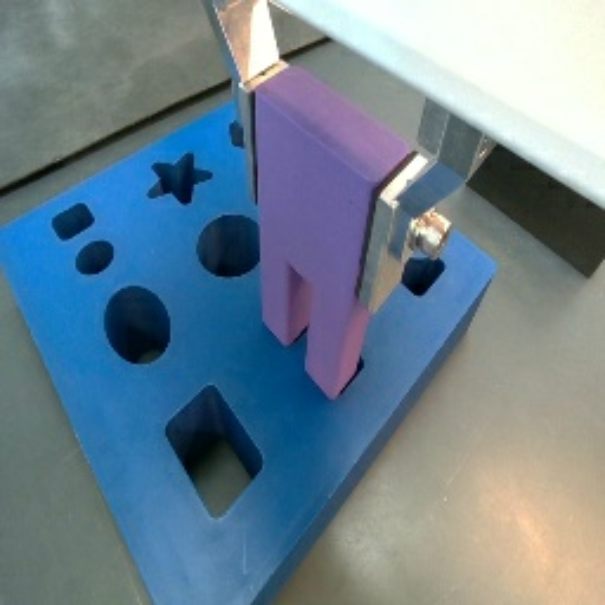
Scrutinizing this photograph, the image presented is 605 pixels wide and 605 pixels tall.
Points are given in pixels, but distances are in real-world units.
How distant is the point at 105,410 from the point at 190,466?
0.058 metres

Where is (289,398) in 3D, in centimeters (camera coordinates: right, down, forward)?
(-0.3, 3.5, 18.4)

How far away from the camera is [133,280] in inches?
8.55

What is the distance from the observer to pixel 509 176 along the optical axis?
1.052 ft

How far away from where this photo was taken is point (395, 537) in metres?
0.201

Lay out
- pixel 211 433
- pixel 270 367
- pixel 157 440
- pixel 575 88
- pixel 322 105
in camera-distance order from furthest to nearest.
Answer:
pixel 211 433 > pixel 270 367 > pixel 157 440 > pixel 322 105 > pixel 575 88

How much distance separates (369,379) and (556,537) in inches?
5.02

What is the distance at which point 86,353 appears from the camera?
0.192 m

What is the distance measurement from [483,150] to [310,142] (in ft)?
0.173

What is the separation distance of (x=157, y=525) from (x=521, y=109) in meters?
0.163

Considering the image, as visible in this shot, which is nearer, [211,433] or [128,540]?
[128,540]

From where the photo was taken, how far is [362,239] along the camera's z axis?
0.122 meters

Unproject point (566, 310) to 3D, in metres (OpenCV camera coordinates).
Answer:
(0.209, 0.003, 0.283)

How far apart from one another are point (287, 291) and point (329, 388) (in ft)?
0.134

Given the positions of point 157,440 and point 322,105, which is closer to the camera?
point 322,105

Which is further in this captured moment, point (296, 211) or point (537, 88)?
point (296, 211)

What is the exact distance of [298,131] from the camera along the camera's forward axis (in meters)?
0.122

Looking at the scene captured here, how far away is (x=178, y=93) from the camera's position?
0.394m

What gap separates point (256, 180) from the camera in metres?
0.154

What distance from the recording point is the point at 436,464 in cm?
22.1

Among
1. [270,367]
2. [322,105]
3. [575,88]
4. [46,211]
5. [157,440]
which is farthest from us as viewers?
[46,211]

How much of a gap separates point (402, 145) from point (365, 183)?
18mm

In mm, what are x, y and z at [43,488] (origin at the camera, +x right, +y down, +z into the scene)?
(-143, 78, 208)
